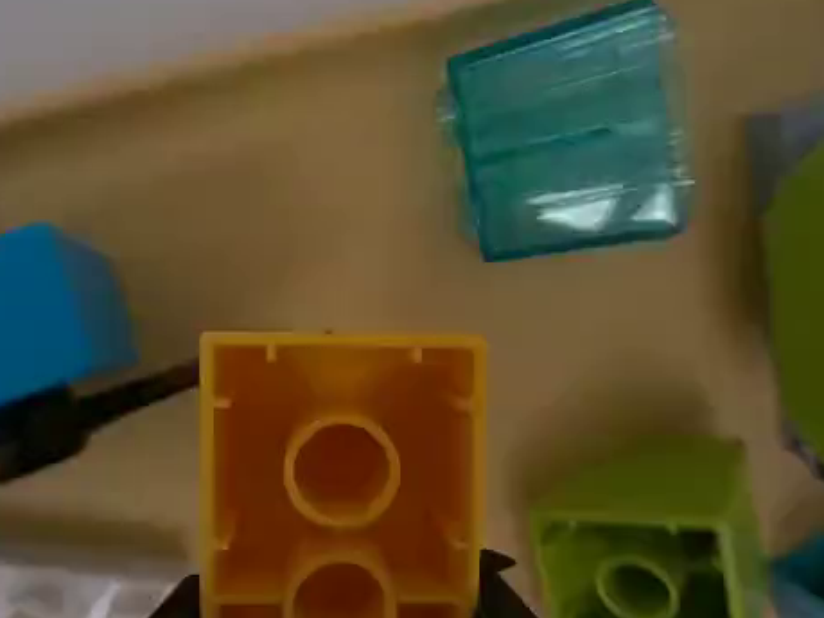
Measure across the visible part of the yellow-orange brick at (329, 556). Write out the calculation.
Real span ≈ 3.2 cm
Edges: (201, 556), (478, 556)
Apparent span = 478 - 201 = 277 px
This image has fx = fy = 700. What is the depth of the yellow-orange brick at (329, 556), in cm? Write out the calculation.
Distance from the camera = focal length * real span / apparent span = 700 * 3.2 / 277 = 8.1 cm
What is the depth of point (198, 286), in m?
0.120
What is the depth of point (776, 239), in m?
0.113
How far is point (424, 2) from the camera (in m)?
0.110
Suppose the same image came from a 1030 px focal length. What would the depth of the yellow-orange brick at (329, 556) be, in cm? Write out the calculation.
Distance from the camera = focal length * real span / apparent span = 1030 * 3.2 / 277 = 11.9 cm
